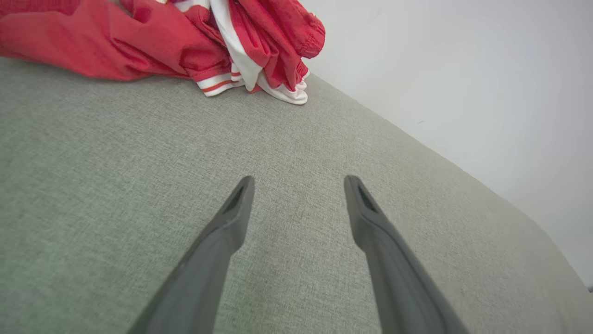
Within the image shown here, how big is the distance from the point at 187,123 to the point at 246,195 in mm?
112

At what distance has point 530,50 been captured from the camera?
0.461 meters

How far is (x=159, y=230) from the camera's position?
126mm

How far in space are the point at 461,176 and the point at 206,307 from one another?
1.533ft

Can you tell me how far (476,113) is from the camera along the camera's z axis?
558 mm

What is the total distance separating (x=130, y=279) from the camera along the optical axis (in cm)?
11.0

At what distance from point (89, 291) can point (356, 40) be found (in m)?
0.578

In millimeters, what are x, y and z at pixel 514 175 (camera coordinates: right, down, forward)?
(650, 42, 637)

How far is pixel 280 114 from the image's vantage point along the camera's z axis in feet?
0.774

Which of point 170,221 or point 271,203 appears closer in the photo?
point 170,221

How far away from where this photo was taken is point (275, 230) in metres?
0.155

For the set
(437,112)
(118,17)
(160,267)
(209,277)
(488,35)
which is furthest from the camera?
(437,112)

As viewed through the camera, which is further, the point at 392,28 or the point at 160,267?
the point at 392,28

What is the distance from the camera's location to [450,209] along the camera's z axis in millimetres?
272

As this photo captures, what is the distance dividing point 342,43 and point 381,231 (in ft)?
1.764

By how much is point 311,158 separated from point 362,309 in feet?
0.404

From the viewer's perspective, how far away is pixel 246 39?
0.561 ft

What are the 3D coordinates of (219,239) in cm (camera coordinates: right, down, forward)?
(-2.4, 2.5, 7.3)

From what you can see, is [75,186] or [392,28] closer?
[75,186]

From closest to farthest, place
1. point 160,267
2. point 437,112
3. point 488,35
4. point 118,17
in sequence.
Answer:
point 160,267, point 118,17, point 488,35, point 437,112

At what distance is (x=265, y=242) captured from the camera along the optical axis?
0.148 m

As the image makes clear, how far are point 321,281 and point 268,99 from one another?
0.180m

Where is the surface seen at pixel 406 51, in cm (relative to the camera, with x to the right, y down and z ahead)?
(25.7, -24.9, 50.5)
